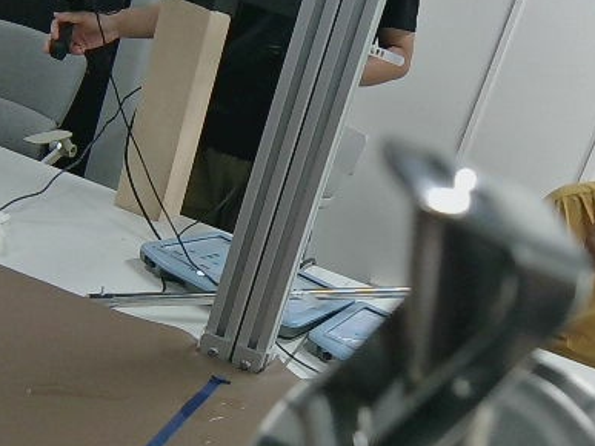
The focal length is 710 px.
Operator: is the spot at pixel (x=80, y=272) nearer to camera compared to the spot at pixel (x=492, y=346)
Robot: No
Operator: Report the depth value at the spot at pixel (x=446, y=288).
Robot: 16.7 centimeters
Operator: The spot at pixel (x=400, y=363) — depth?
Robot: 18.5 centimeters
